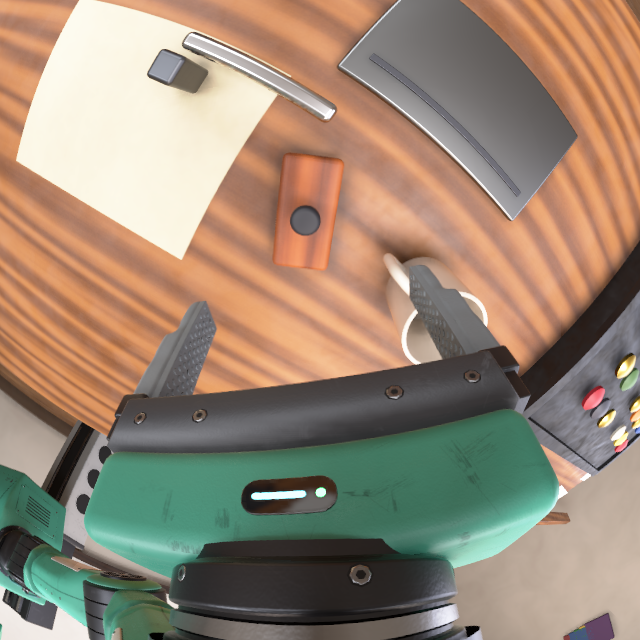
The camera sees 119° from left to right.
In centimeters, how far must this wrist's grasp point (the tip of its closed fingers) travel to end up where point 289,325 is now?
22.8

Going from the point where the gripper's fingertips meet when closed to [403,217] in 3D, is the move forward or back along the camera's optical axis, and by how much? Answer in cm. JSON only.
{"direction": "forward", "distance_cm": 15.1}

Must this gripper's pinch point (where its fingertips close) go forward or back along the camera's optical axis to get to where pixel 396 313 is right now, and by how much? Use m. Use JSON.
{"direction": "forward", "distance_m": 0.143}

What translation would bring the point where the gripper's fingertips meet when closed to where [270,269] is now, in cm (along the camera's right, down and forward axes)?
(-5.0, -4.7, 18.4)

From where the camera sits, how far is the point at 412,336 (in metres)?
0.344

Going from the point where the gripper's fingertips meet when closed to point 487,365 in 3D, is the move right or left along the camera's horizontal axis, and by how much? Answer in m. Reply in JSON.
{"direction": "right", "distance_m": 0.051}

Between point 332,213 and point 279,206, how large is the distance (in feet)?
0.173

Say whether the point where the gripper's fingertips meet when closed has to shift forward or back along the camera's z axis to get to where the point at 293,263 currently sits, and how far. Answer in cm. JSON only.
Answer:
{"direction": "forward", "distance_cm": 15.5}

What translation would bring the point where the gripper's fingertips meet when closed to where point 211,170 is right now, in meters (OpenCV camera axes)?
(-0.107, -0.145, 0.118)

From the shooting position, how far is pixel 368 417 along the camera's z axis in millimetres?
67

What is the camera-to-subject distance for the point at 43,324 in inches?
15.11

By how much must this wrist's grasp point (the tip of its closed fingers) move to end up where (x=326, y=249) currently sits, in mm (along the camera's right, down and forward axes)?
(13, -61, 147)

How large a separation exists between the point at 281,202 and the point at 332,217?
0.053 m

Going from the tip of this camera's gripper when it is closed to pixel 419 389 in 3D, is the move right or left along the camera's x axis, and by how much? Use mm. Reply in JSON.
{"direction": "right", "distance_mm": 31}

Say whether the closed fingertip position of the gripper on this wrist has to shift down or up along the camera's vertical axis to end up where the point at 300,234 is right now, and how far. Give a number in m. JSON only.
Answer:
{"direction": "up", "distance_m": 0.067}

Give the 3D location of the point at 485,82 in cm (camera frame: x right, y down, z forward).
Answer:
(17.1, -24.5, 21.7)

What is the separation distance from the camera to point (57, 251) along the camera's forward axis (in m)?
0.318

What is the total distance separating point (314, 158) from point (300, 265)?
112 mm

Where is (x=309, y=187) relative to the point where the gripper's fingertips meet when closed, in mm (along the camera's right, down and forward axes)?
(-3, -116, 112)

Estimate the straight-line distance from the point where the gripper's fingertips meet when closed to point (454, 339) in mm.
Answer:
84
